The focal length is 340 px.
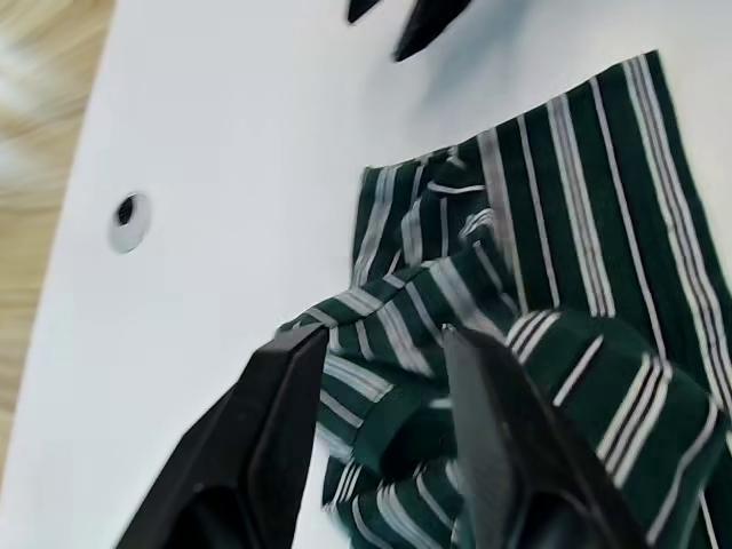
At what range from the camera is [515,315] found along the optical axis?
181mm

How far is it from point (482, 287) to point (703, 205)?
0.349 ft

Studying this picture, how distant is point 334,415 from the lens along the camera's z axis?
181 millimetres

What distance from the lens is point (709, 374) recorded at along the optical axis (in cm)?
14.5

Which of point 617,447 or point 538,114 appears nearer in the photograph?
point 617,447

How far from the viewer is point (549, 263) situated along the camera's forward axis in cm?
18.0

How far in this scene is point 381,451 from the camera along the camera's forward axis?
0.556 ft

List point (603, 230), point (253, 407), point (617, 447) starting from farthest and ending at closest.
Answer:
point (603, 230) → point (617, 447) → point (253, 407)

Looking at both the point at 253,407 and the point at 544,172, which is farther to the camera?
the point at 544,172

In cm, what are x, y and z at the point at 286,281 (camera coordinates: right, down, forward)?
(-6.4, -1.2, 25.0)

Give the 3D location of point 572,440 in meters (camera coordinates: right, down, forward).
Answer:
(0.034, 0.024, 0.059)

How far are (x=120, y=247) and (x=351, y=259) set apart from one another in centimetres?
25.1

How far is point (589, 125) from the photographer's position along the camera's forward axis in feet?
0.61

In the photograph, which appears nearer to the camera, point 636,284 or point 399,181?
point 636,284

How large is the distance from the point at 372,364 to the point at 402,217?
0.09 m

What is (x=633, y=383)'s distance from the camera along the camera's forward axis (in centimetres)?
13.8

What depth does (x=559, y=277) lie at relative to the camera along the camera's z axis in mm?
177

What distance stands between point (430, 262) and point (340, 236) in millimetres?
72

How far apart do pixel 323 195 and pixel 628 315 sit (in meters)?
0.20

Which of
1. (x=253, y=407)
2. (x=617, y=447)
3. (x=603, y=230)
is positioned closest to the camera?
(x=253, y=407)

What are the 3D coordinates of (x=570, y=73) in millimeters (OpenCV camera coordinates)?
(110, -126, 195)

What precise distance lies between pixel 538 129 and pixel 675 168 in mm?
69

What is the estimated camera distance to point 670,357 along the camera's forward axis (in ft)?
0.50
